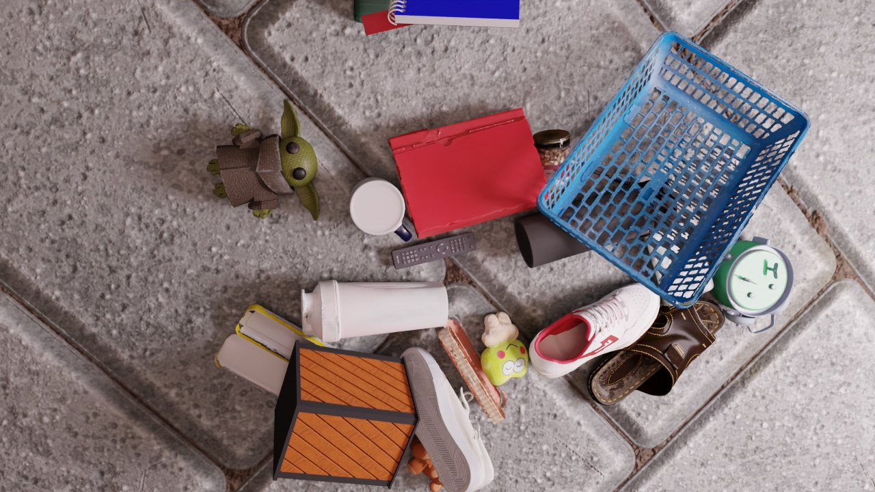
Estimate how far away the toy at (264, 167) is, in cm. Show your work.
Endpoints: (234, 126), (316, 220)
Physical size ≈ 18.2 cm
Size in pixels = √((316 - 234)² + (220 - 126)²) = 125 px
Focal length ≈ 630 px
Distance from the camera = focal length · physical size / size in pixels = 630 · 18.2 / 125 = 91.7 cm
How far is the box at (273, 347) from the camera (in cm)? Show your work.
Endpoints: (255, 304), (326, 346)
Physical size ≈ 13.0 cm
Size in pixels = √((326 - 255)² + (346 - 304)²) = 82 px
Distance from the camera = focal length · physical size / size in pixels = 630 · 13.0 / 82 = 99.9 cm
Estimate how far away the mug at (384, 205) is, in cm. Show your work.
Endpoints: (379, 178), (379, 235)
Physical size ≈ 8.6 cm
Size in pixels = 235 - 178 = 57 px
Distance from the camera = focal length · physical size / size in pixels = 630 · 8.6 / 57 = 95.1 cm
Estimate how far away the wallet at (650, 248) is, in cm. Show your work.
Endpoints: (644, 230), (671, 305)
Physical size ≈ 13.3 cm
Size in pixels = √((671 - 644)² + (305 - 230)²) = 80 px
Distance from the camera = focal length · physical size / size in pixels = 630 · 13.3 / 80 = 104.7 cm
